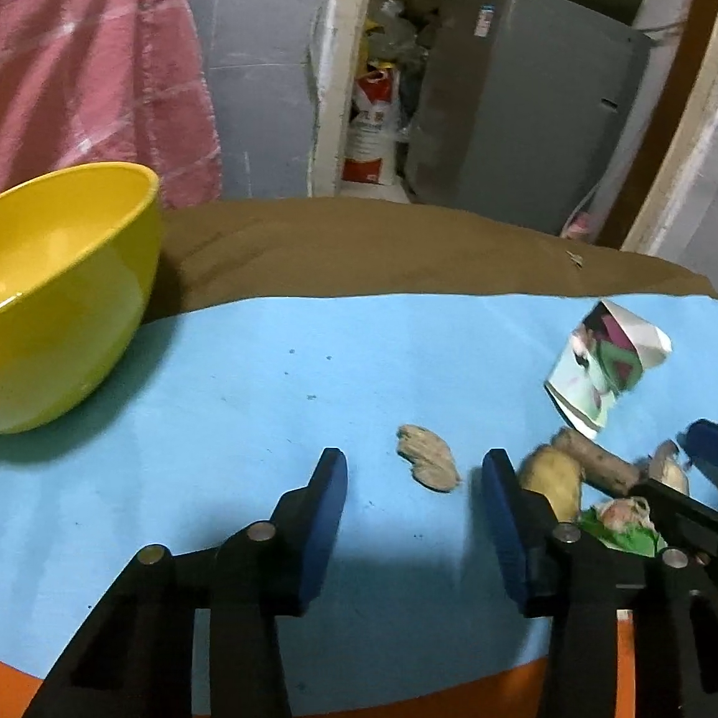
(1) which is tinier in reality, the crumpled paper wrapper or the small brown scrap?
Solution: The small brown scrap.
(2) Would a person carrying the blue cloth located at x=235, y=415 over to the small brown scrap have to move it toward the right or the left side of the photo?
Solution: Right.
(3) I'm trying to figure out the layout here. Is the small brown scrap on the left or the right of the crumpled paper wrapper in the photo?
Solution: Left.
